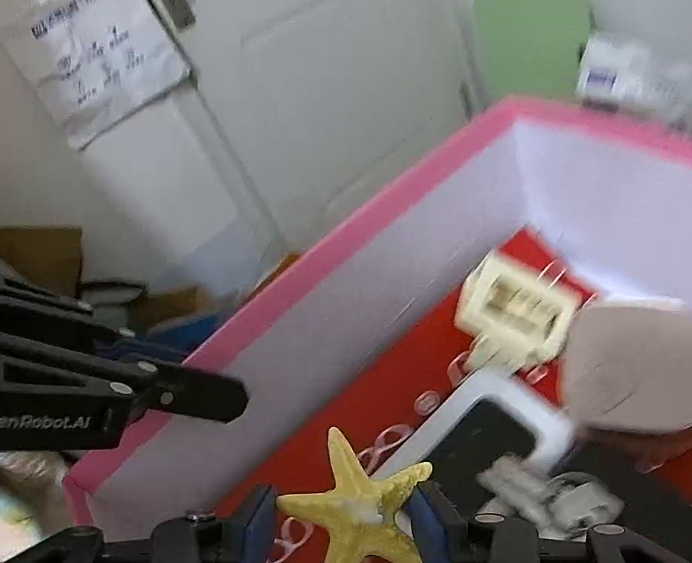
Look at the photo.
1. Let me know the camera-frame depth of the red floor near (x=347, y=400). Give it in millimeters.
Approximately 268 mm.
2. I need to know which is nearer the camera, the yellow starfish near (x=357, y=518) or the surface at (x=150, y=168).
The closer one is the yellow starfish near (x=357, y=518).
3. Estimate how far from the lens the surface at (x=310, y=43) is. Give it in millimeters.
About 1202 mm.
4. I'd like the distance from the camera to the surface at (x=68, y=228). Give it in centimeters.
Its depth is about 96.3 cm.
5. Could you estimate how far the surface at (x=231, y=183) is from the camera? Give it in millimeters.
Approximately 1220 mm.
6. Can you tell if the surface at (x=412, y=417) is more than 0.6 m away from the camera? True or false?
false
